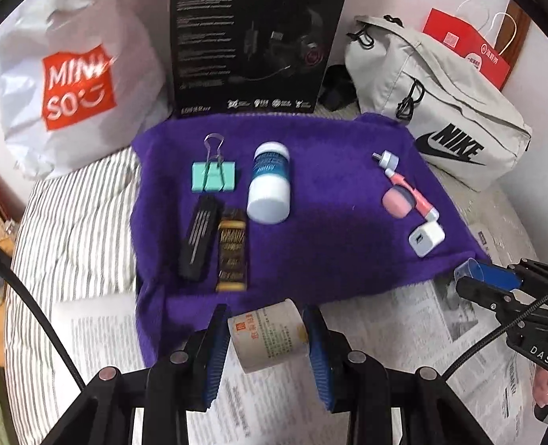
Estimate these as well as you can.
What's the depth of pixel [103, 254] in this frame? No need to be exact. Reply in plain English. -> About 19 centimetres from the camera.
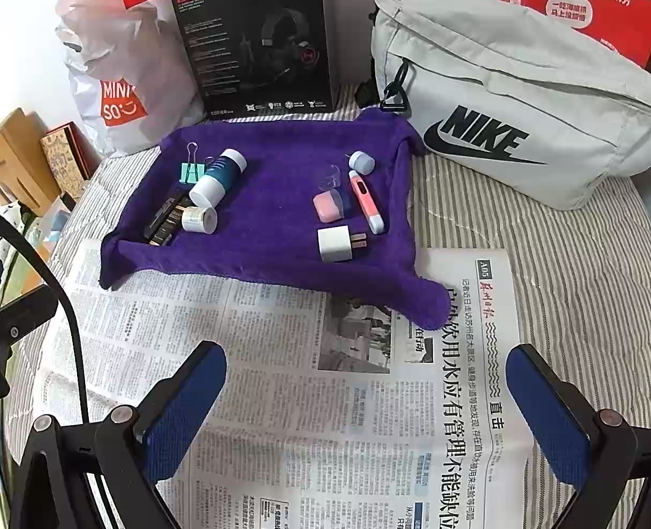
What's the depth of pixel [132, 158] in this frame? No need to be exact. Reply in plain English. -> About 48 centimetres from the camera.
